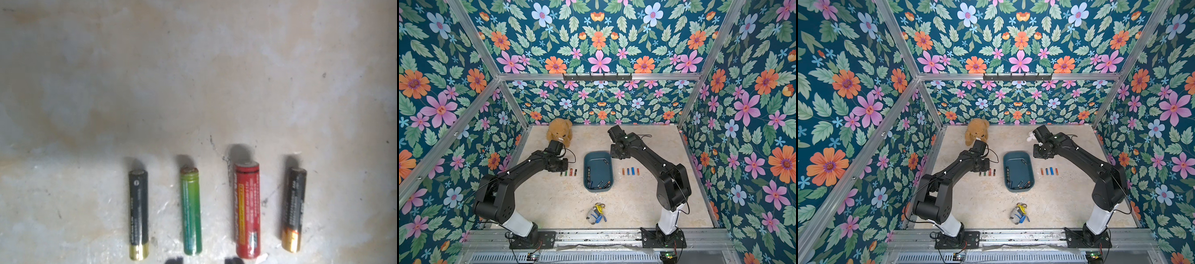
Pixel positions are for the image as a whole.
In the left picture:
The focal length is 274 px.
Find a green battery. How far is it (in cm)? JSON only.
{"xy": [191, 211], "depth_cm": 14.3}
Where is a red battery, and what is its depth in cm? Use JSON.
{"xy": [247, 209], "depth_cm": 14.2}
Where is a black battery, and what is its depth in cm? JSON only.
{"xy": [138, 213], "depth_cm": 13.9}
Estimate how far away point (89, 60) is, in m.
0.138
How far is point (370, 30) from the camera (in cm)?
15.1
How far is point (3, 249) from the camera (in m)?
0.143
